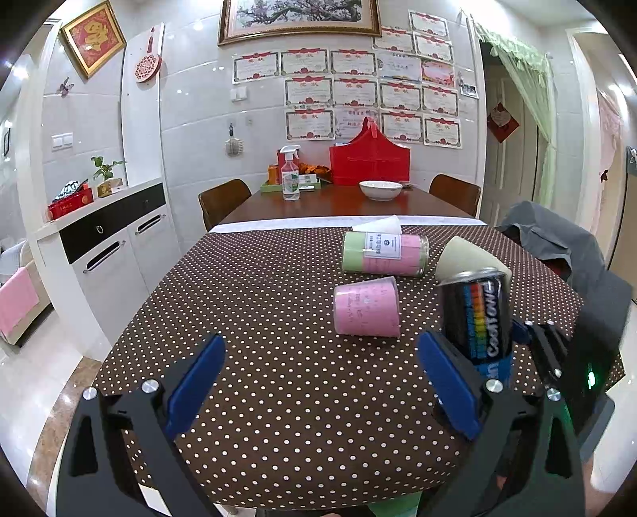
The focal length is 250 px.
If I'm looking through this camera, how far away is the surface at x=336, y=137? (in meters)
1.268 meters or so.
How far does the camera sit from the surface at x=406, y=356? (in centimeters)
The depth is 24.4 centimeters.
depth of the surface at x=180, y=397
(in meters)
It's roughly 0.065 meters from the lens.
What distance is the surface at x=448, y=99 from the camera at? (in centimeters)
It's 112.2 centimeters away.
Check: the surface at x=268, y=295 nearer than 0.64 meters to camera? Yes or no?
Yes.
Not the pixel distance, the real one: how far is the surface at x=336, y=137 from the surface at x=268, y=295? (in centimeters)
About 121.5 centimeters apart.
